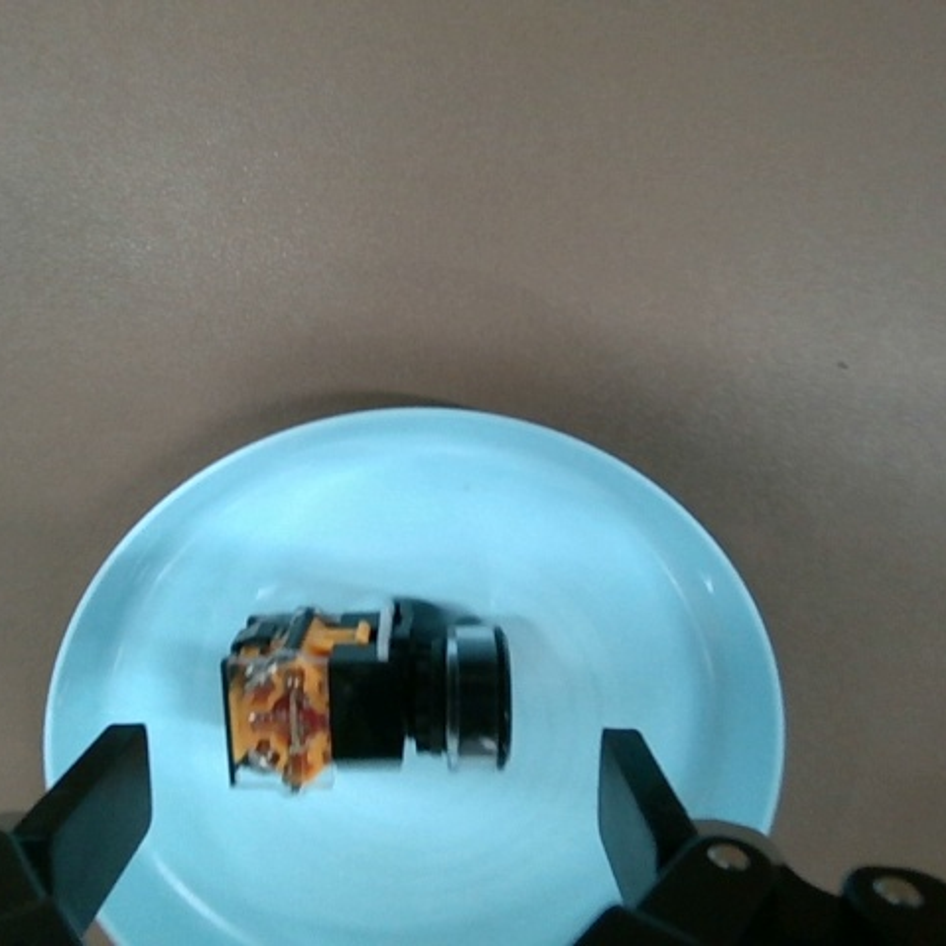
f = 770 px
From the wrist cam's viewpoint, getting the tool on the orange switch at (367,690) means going up.
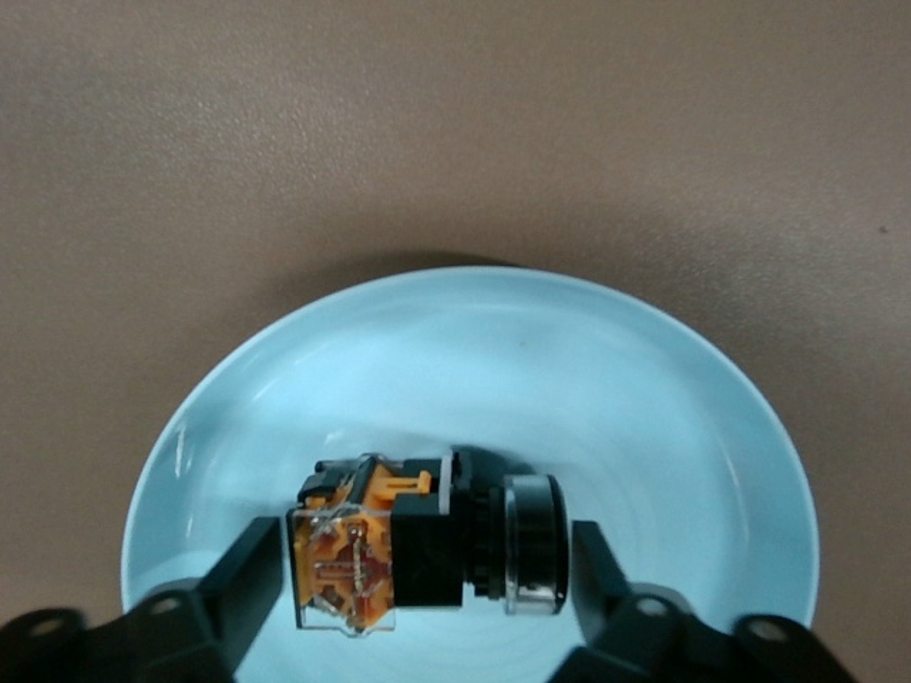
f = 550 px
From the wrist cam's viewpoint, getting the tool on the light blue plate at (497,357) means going up.
